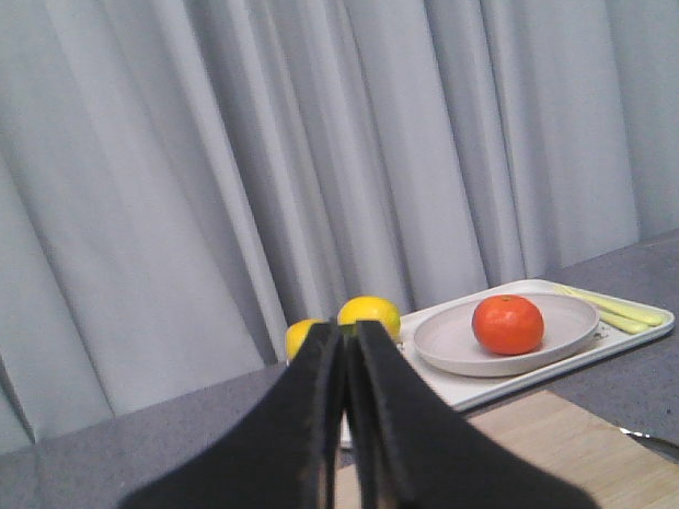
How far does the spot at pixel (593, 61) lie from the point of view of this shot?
82.8 cm.
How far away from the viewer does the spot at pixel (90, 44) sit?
59.7 cm.
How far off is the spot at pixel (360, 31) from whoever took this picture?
72.8 cm.
